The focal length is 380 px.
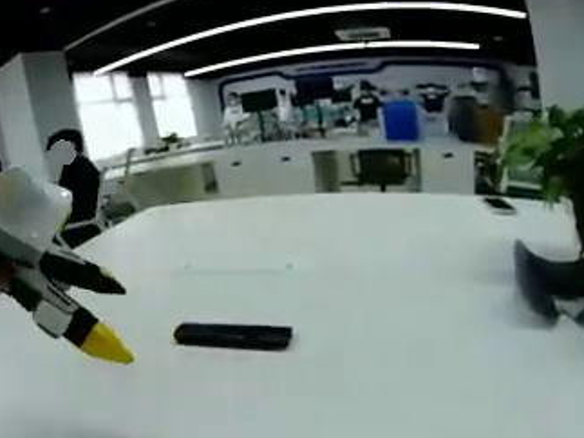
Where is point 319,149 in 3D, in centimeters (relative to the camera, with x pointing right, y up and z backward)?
(20.2, 50.5, -272.6)

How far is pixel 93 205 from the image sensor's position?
207.0 cm

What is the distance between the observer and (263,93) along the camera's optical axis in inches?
196.85

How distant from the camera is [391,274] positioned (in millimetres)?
585

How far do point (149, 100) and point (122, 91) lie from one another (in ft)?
1.483

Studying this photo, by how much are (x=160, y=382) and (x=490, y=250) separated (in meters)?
0.602

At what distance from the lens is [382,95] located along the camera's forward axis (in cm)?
513.5

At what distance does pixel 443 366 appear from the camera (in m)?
0.360

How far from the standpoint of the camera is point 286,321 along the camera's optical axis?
48.0cm

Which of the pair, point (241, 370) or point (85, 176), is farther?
point (85, 176)

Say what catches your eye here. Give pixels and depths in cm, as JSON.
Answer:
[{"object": "remote control", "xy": [234, 335], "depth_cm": 43.7}]

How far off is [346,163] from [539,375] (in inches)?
116.07

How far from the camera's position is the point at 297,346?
1.387ft

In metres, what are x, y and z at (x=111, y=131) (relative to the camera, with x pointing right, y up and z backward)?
(-2.357, 1.299, -4.695)

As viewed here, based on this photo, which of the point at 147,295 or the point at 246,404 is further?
the point at 147,295

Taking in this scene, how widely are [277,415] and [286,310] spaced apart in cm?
19.7

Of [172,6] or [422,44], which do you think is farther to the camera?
[422,44]

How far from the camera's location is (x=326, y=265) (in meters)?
0.643
